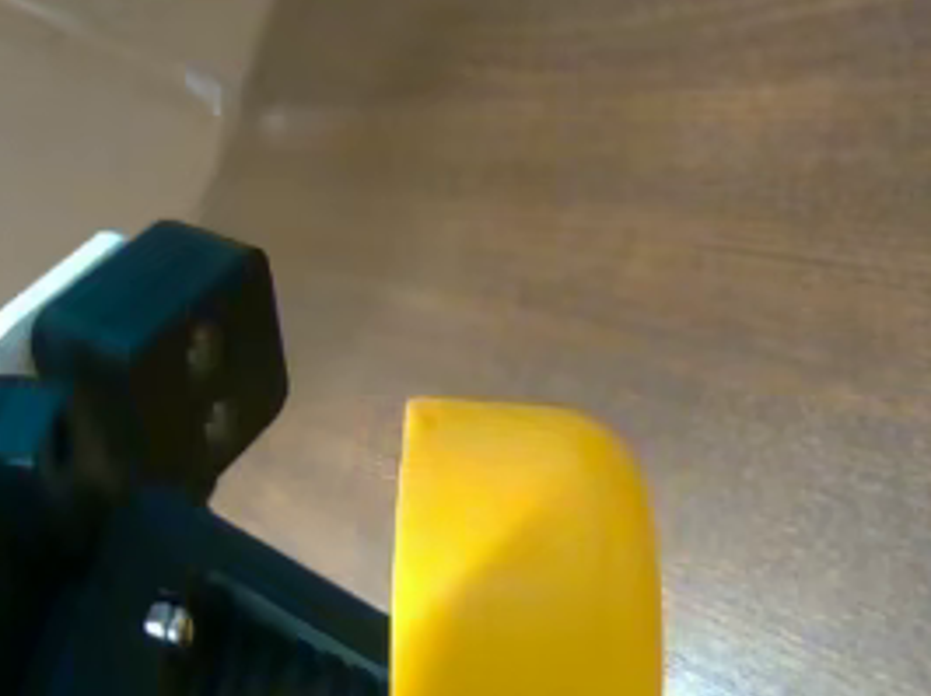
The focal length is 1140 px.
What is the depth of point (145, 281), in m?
0.210
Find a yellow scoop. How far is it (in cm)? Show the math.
Pixel: (523, 652)
Opposite edges: (393, 662), (659, 662)
Size in pixels = 659 - 393 = 266 px
Real size: about 2.9 cm
Depth = focal length * real size / size in pixels = 1140 * 2.9 / 266 = 12.4 cm
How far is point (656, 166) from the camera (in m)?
0.400
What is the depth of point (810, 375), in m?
0.320
